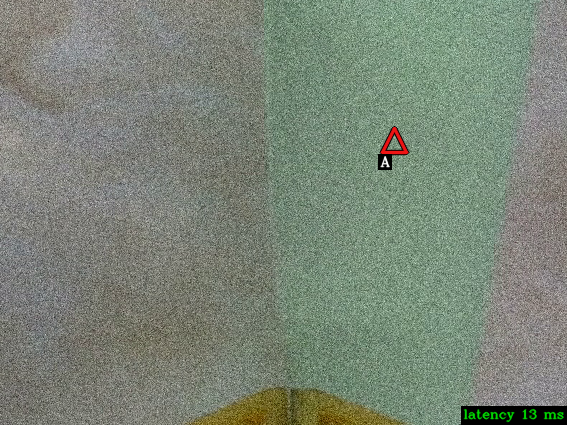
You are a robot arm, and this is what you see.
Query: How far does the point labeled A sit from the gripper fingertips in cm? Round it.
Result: 7 centimetres
